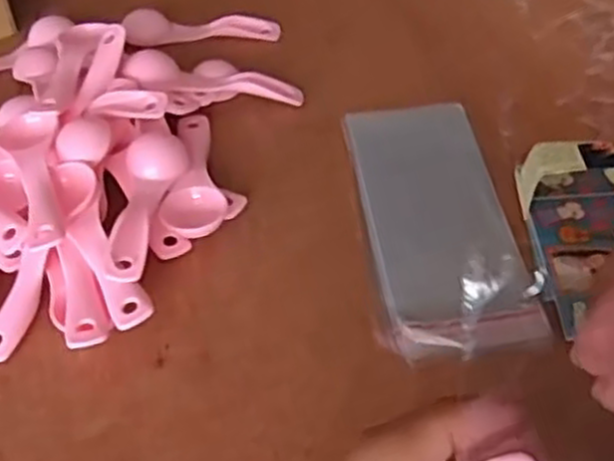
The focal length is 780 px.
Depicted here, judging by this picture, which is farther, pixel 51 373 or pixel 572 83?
pixel 572 83

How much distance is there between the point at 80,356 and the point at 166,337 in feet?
0.144

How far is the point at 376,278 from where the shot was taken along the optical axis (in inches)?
16.16

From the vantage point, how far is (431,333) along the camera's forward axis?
0.380 m

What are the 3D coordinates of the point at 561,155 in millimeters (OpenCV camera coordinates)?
(135, -39, 417)

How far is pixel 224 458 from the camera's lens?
34.3 centimetres

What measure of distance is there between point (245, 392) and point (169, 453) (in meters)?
0.045

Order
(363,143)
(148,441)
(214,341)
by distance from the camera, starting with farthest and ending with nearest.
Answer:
1. (363,143)
2. (214,341)
3. (148,441)

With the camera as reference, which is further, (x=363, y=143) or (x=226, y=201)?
(x=363, y=143)

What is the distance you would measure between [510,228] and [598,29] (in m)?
0.212

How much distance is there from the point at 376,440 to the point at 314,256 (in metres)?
0.232

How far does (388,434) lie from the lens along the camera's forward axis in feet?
0.648

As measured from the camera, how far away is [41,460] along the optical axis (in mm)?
351

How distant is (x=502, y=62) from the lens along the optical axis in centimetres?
54.1

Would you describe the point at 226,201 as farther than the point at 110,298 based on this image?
Yes

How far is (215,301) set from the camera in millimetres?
410

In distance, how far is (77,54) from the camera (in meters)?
0.506

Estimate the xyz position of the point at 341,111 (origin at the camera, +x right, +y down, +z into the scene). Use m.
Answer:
(0.022, -0.077, 0.512)

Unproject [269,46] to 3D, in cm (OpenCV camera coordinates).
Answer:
(-2.7, -13.2, 57.0)

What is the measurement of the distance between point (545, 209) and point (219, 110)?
220 millimetres

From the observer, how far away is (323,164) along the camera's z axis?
0.475 metres

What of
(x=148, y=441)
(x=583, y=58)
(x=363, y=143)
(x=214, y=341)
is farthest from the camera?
(x=583, y=58)

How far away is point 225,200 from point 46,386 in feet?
0.451
